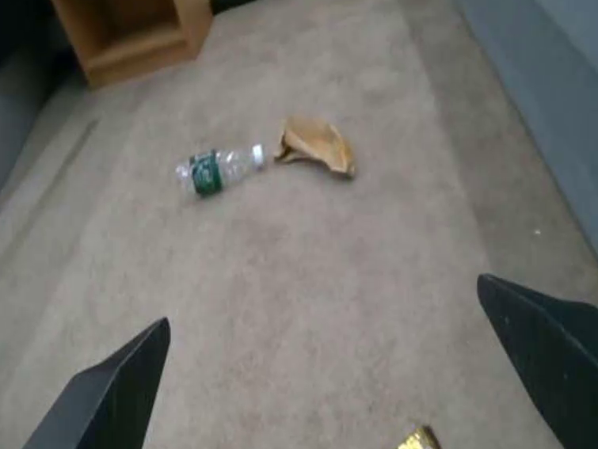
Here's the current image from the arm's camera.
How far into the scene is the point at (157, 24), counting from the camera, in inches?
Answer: 53.7 in or so.
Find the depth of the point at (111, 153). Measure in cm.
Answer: Depth: 102.0 cm.
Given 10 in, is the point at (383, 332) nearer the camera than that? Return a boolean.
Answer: False
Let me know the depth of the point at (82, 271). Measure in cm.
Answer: I'd estimate 74.5 cm.
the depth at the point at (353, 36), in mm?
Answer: 1092 mm, roughly.
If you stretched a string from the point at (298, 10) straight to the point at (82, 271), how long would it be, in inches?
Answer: approx 36.6 in
